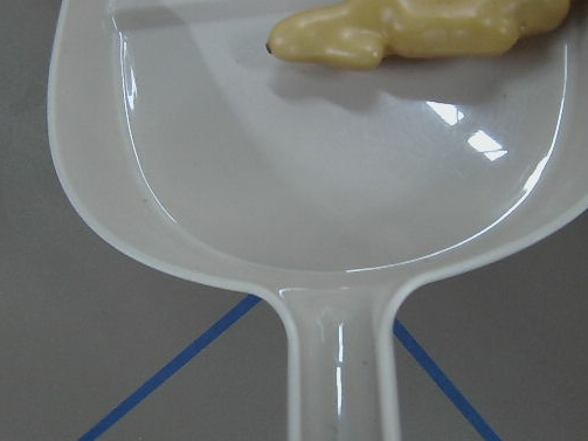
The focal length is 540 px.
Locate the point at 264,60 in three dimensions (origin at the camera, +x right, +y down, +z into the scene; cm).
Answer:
(-1.3, -7.1, 24.1)

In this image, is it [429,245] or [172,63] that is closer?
[429,245]

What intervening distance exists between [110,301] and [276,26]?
324 mm

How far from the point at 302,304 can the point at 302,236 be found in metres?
0.051

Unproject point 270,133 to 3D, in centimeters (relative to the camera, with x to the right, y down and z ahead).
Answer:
(-1.0, -3.7, 23.4)

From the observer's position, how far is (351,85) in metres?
0.235

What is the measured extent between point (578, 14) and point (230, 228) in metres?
0.168

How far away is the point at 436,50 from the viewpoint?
218 millimetres

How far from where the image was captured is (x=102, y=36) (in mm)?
249

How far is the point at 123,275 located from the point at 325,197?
29.4 cm

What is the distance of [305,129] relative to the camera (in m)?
0.233

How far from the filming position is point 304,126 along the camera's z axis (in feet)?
0.767

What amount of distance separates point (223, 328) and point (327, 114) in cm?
26.8

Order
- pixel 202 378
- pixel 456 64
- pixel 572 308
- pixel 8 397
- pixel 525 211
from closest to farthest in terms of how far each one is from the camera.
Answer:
pixel 525 211
pixel 456 64
pixel 572 308
pixel 202 378
pixel 8 397

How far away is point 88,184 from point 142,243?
0.035 metres

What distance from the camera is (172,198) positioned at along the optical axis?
0.751 ft

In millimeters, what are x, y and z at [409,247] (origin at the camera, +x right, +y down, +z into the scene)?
(45, 10, 210)

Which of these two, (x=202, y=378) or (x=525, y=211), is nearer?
(x=525, y=211)

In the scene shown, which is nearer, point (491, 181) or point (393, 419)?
point (393, 419)

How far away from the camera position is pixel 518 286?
1.313ft

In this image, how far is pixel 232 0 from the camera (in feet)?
0.804

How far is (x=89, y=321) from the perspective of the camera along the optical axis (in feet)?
1.571

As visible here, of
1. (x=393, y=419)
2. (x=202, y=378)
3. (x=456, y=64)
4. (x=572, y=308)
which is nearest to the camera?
(x=393, y=419)
